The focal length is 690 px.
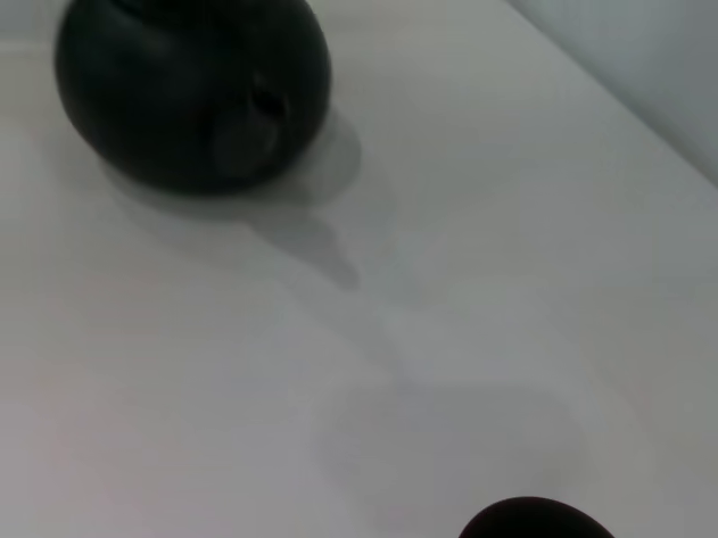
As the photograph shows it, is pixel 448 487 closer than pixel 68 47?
Yes

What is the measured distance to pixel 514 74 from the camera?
17.69 inches

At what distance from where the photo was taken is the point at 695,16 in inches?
15.15

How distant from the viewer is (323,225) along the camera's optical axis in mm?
328

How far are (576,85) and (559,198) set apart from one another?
0.413ft

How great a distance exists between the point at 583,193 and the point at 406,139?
0.100 metres

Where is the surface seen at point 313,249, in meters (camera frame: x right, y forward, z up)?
(-0.021, 0.317, 0.009)

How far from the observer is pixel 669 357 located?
296 millimetres

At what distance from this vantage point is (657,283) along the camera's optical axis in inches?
12.89

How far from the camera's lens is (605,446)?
0.858 feet

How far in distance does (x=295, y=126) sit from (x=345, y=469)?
0.155 meters

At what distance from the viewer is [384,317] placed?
293mm

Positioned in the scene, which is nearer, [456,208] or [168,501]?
[168,501]

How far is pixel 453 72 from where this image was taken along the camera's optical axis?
1.449 ft

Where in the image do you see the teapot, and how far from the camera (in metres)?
[190, 87], 0.276 metres

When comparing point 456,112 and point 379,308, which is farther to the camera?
point 456,112

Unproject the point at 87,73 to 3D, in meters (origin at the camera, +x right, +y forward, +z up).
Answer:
(-0.111, 0.286, 0.080)

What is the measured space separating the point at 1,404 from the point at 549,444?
199 mm
